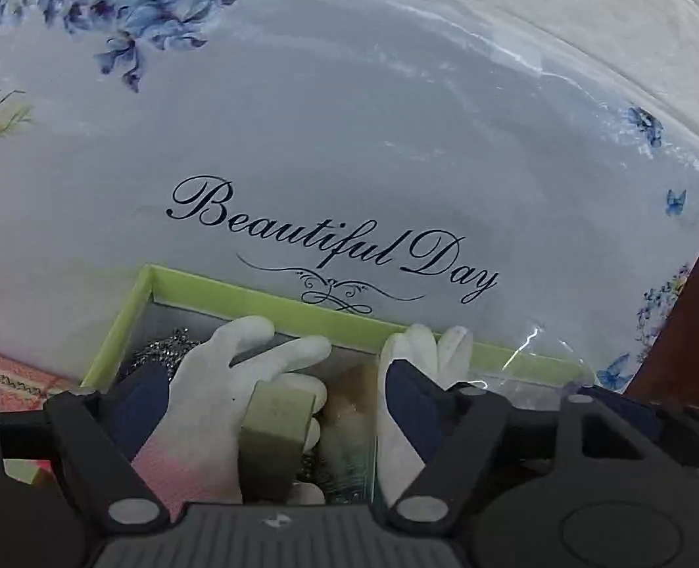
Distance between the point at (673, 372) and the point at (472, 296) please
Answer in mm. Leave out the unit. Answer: 210
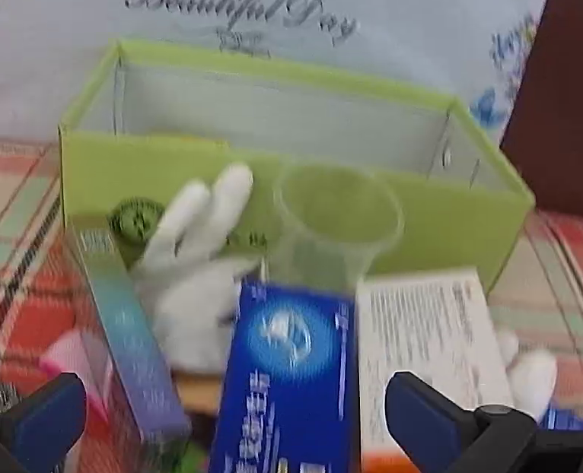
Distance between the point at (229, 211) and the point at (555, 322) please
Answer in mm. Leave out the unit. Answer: 257
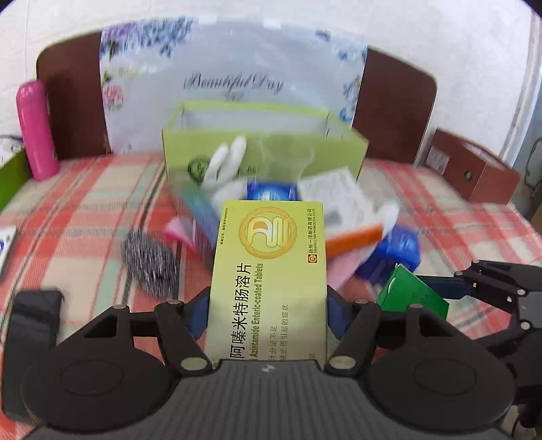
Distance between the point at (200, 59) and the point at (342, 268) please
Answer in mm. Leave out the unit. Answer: 380
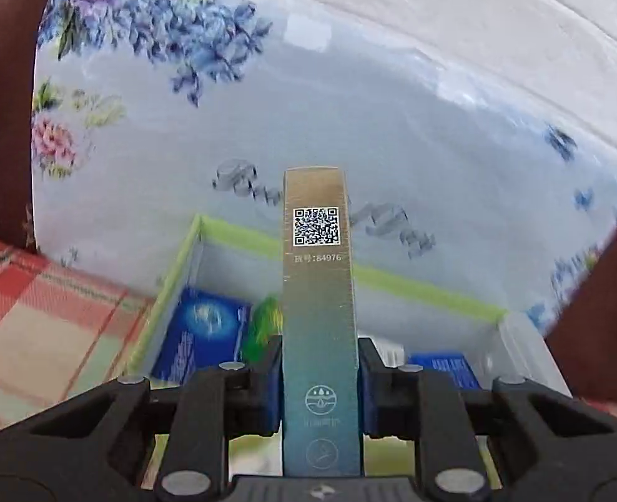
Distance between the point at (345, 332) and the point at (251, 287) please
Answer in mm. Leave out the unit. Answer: 255
